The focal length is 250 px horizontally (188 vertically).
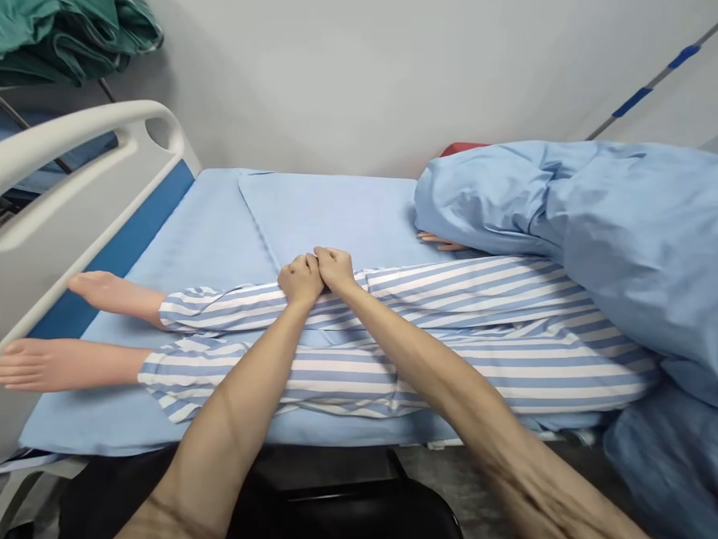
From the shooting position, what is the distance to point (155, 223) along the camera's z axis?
21.29 inches

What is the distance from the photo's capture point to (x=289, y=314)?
335mm

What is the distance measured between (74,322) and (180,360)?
0.214 meters

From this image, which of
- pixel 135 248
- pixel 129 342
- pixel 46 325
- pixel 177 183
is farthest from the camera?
pixel 177 183

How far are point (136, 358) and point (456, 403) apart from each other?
0.394m

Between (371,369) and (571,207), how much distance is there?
1.442ft

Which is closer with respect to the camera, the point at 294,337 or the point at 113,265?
the point at 294,337

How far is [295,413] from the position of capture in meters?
0.359

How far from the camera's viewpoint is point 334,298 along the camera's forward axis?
17.31 inches

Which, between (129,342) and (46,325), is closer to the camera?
(46,325)

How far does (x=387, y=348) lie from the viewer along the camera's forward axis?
12.98 inches

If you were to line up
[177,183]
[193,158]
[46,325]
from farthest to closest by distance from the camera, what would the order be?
1. [193,158]
2. [177,183]
3. [46,325]

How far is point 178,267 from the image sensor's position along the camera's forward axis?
487 mm

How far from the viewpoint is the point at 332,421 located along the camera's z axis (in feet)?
1.196

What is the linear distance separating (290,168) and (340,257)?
1006 mm

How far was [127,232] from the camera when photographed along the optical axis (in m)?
0.452

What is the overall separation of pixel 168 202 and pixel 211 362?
1.829ft

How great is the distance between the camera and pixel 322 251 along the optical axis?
40.6 centimetres

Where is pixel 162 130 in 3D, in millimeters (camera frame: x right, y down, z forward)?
(-483, -451, 545)

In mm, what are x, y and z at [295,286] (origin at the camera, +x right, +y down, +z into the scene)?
(-102, 35, 379)

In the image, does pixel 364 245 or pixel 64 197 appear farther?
pixel 364 245

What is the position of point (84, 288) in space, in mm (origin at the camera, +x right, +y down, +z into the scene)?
(-355, 32, 279)

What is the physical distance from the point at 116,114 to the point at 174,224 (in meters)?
0.291
